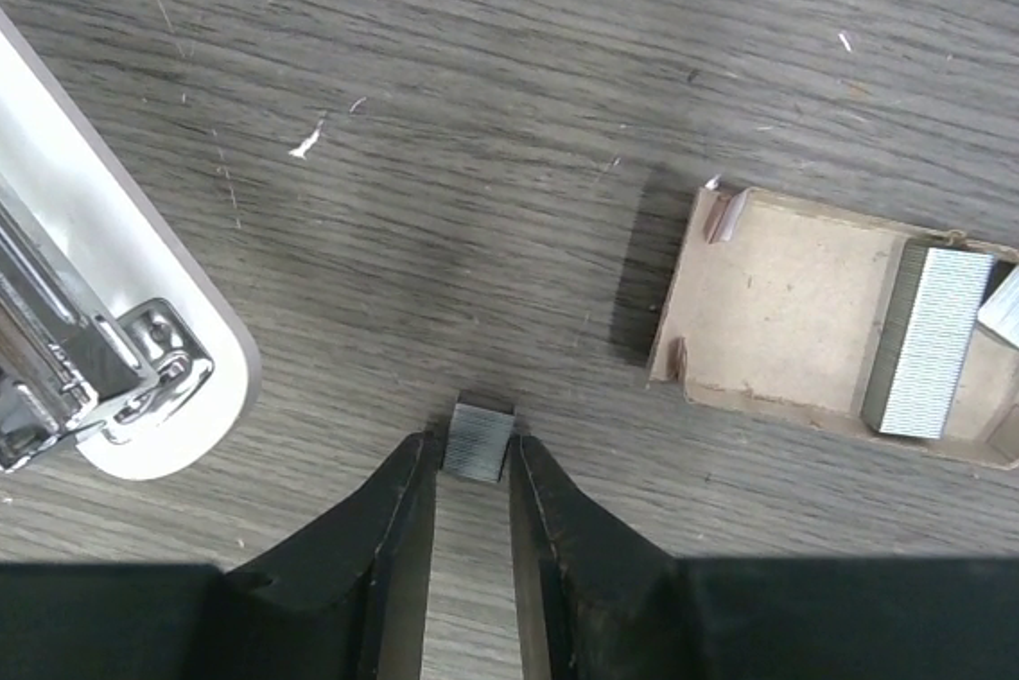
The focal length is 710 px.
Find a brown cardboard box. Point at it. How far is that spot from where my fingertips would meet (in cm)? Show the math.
Where the fingertips would meet: pixel (471, 451), depth ≈ 14.9 cm
Brown cardboard box: pixel (784, 278), depth ≈ 13.8 cm
Ahead = object depth − fingertip depth = 13.8 − 14.9 = -1.1 cm
Right of the fingertips ≈ 6.2 cm
Down from the fingertips ≈ -3.5 cm
Total distance = √(ahead² + right² + down²) = √((-1.1)² + 6.2² + (-3.5)²) = 7.2 cm
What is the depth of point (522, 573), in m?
0.105
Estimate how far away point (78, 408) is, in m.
0.078
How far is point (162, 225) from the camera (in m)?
0.096
